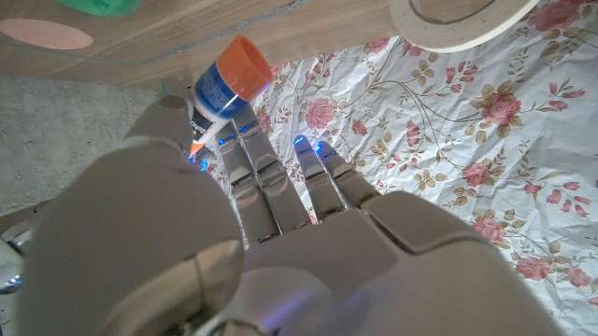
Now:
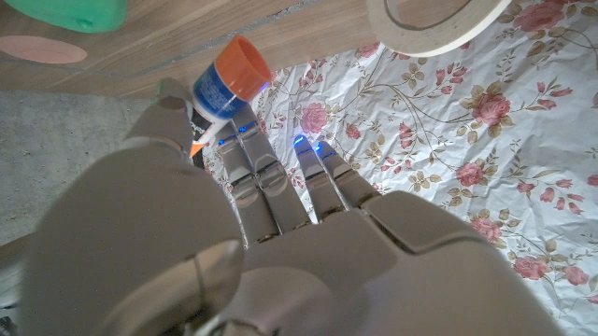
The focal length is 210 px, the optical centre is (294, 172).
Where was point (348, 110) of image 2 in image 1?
[354, 106]
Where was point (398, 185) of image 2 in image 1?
[403, 183]
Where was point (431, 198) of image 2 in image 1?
[435, 197]
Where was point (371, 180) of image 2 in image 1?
[376, 177]
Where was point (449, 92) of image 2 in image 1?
[459, 91]
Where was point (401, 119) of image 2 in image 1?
[409, 117]
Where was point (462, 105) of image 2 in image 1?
[471, 104]
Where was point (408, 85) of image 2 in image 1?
[418, 82]
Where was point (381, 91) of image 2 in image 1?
[390, 87]
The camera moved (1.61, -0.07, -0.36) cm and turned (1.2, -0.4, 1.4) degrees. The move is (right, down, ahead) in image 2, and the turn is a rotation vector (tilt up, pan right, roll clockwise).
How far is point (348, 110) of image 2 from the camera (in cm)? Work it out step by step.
Match in image 1: (354, 106)
Lens distortion: small
With the camera's turn undone = (354, 106) rotated by (-1.2, 0.4, -1.4) degrees = (354, 109)
Shift in x = 354 - 348 = 6 px, too small to triangulate
Estimated depth ≈ 55.9 cm
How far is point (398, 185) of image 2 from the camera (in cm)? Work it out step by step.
Match in image 1: (403, 183)
Lens distortion: small
With the camera's turn undone = (403, 183) rotated by (-1.2, 0.4, -1.4) degrees = (405, 185)
Shift in x = 405 - 398 = 7 px, too small to triangulate
Estimated depth ≈ 52.6 cm
